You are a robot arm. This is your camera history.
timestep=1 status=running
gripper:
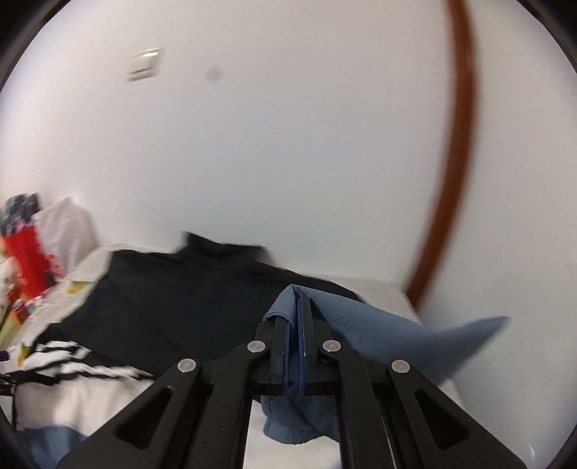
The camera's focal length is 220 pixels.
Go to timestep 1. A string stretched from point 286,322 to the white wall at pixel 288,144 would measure 443 millimetres.
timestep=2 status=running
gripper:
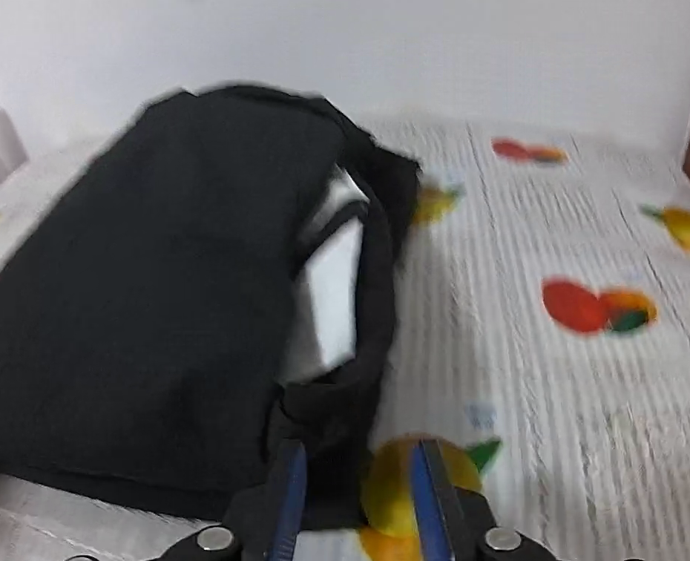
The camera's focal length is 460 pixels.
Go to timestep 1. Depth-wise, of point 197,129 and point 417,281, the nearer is point 197,129.
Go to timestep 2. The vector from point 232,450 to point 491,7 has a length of 527 millimetres.
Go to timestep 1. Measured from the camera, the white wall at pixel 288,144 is 461 millimetres away.
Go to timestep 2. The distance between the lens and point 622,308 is 256 millimetres.
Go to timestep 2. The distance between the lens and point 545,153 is 432 millimetres.
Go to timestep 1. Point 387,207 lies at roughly 523 millimetres from the camera.
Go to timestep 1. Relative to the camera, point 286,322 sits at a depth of 98 millimetres.
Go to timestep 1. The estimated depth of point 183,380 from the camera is 57 millimetres.
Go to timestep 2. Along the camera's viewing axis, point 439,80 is 515 millimetres out.
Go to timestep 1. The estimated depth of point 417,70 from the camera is 377 millimetres.
